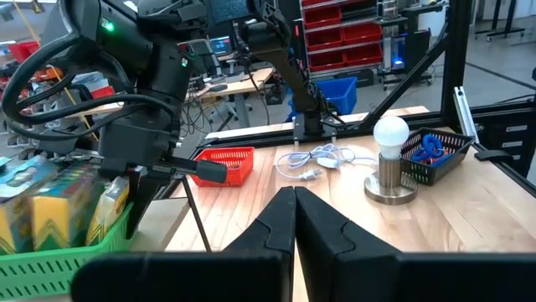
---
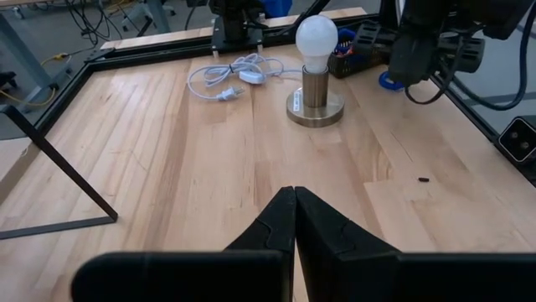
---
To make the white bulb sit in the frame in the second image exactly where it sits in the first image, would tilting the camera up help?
Yes
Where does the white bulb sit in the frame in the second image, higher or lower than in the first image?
Higher
